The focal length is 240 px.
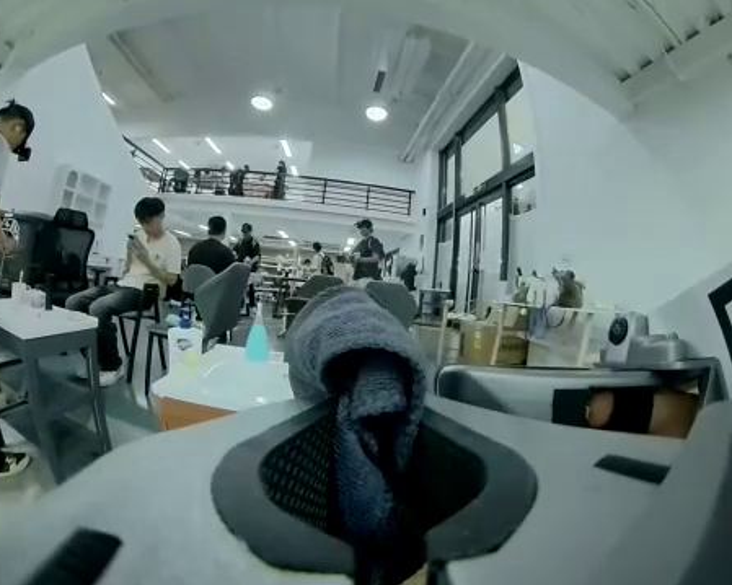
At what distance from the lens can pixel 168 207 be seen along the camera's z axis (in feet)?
16.603

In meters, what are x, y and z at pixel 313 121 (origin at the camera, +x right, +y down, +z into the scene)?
(-1.299, -4.202, 5.160)

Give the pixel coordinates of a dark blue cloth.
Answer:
[349,331]

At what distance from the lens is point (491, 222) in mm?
3864

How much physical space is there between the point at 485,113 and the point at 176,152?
293.06 inches

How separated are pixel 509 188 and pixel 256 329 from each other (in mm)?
4072

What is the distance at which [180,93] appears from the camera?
3512 mm

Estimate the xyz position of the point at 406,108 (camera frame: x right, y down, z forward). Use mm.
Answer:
(954, -4244, 4748)

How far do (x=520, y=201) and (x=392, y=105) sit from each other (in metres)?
3.722

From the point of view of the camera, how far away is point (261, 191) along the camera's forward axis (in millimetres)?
5696

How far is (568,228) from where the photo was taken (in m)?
2.080

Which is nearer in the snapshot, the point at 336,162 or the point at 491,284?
the point at 491,284

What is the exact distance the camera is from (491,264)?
3.817 meters

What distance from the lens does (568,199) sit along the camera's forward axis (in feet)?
6.722

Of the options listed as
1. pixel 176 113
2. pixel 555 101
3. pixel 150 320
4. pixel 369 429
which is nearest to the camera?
pixel 369 429

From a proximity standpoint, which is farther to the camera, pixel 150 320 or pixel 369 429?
pixel 150 320

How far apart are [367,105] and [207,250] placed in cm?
493.6

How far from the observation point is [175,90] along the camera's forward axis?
3.378 m
